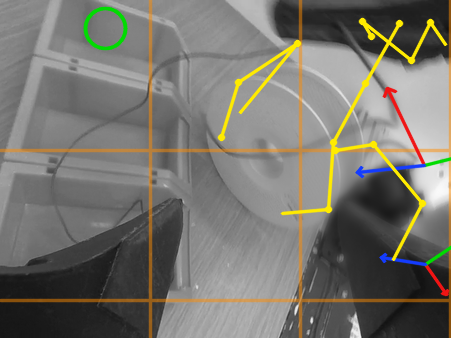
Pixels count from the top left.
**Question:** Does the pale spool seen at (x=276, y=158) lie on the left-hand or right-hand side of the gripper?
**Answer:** Right

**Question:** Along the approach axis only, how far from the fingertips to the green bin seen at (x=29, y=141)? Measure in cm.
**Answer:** 12.8 cm

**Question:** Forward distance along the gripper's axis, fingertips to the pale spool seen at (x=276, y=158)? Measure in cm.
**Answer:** 16.5 cm

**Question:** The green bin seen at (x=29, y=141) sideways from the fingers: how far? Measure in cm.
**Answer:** Left 22.5 cm

